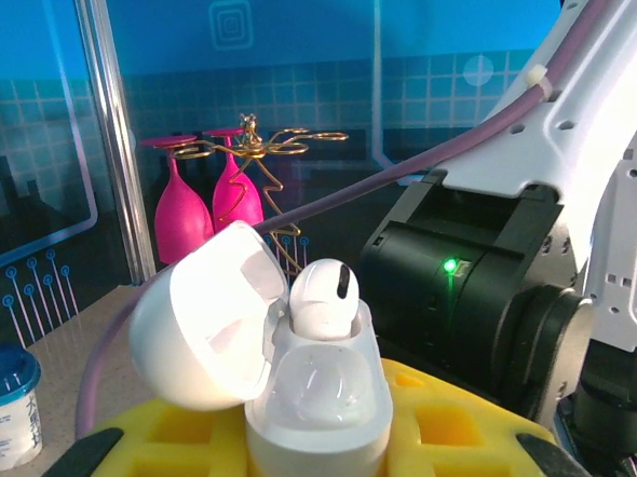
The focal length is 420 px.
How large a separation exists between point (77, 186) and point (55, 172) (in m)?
0.051

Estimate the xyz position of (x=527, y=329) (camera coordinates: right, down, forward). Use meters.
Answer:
(0.070, 0.031, 0.142)

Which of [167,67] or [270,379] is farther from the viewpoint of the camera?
[167,67]

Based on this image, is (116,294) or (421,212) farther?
(116,294)

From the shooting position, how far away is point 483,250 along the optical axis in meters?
0.154

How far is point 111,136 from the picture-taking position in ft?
2.567

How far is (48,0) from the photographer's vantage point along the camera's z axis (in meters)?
0.659

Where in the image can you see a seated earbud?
(322, 297)

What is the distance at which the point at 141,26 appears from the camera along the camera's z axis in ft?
2.384

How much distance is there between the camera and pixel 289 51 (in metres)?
0.687

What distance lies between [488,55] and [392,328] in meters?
0.594

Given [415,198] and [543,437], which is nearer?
[543,437]

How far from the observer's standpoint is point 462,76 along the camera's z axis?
642 mm

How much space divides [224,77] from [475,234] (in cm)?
67.1

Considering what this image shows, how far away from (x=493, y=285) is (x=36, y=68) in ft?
2.530

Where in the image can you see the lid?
(205, 318)

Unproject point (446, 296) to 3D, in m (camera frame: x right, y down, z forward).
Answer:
(0.046, 0.021, 0.151)

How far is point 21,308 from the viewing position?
0.643 meters

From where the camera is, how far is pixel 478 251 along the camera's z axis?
0.154 metres
